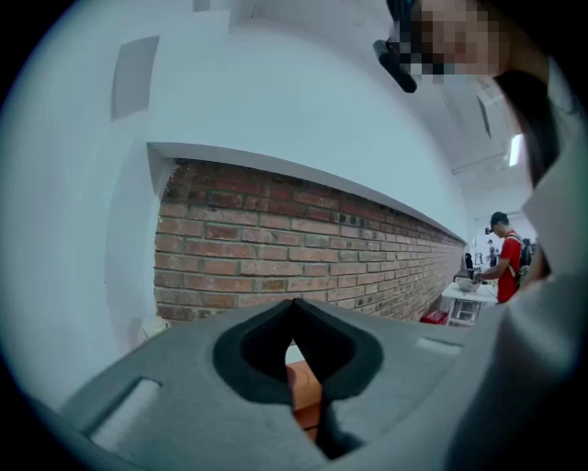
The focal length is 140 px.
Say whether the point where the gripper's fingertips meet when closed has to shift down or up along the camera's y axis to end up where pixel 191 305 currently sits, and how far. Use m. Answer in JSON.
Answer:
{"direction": "down", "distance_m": 0.193}

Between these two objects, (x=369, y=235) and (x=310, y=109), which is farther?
(x=369, y=235)

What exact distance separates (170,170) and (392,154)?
1065mm

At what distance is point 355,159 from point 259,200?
0.409m

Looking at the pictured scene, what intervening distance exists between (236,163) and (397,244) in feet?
3.283

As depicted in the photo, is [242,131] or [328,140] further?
[328,140]

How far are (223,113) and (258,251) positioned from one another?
0.464m

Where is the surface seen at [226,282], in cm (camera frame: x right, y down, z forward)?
(-22.6, 16.9, 42.8)

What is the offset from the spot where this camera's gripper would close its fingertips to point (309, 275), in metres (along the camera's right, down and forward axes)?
(0.055, 0.118, 0.432)

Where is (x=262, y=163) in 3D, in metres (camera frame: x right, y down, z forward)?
(-0.099, -0.221, 0.406)

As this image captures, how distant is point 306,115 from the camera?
42.2 centimetres

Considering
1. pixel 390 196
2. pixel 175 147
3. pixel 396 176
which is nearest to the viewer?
pixel 175 147

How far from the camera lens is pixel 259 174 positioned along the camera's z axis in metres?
0.499

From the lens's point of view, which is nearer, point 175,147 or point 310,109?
point 175,147

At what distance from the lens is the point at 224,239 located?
0.439 metres

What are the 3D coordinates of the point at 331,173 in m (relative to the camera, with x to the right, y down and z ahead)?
(0.128, -0.203, 0.441)

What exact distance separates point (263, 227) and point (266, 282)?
0.200 metres

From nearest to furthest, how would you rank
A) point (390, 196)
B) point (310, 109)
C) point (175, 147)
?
point (175, 147)
point (310, 109)
point (390, 196)

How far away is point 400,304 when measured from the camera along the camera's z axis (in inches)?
30.96

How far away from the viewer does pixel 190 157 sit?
35.5 centimetres

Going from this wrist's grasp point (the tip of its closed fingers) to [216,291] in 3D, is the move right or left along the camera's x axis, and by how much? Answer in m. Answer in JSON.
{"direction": "left", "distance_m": 0.268}

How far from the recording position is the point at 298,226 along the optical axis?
21.31 inches

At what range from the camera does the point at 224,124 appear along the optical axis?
12.43 inches

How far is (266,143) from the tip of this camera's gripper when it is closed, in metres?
0.411

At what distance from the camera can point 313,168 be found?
42.2 cm

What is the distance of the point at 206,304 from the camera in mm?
394

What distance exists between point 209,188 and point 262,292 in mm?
416
